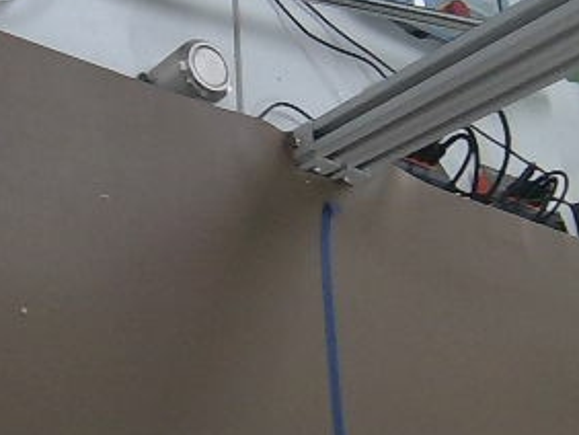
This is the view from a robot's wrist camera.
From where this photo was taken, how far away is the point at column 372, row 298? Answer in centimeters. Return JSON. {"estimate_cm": 77.7}
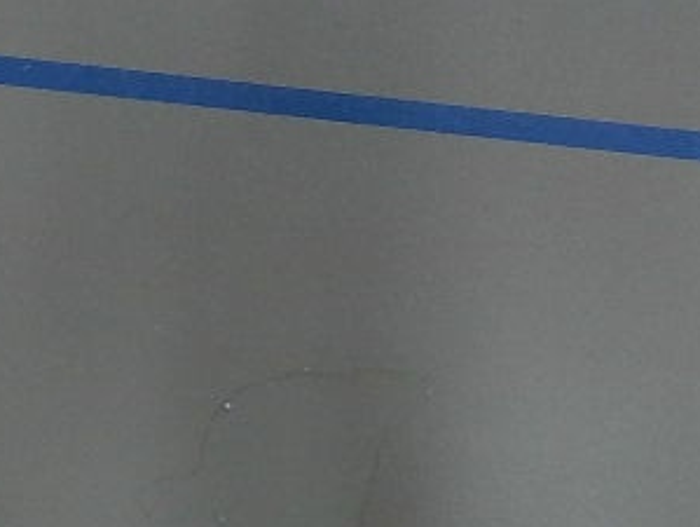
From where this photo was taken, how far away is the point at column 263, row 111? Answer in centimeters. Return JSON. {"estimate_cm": 38.3}
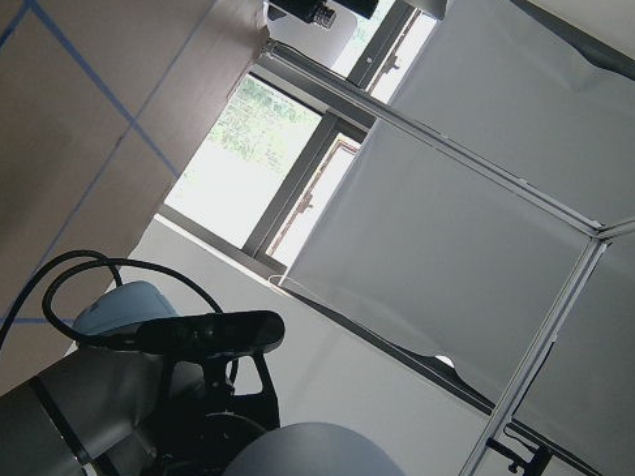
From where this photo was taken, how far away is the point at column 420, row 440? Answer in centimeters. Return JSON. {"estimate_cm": 245.6}
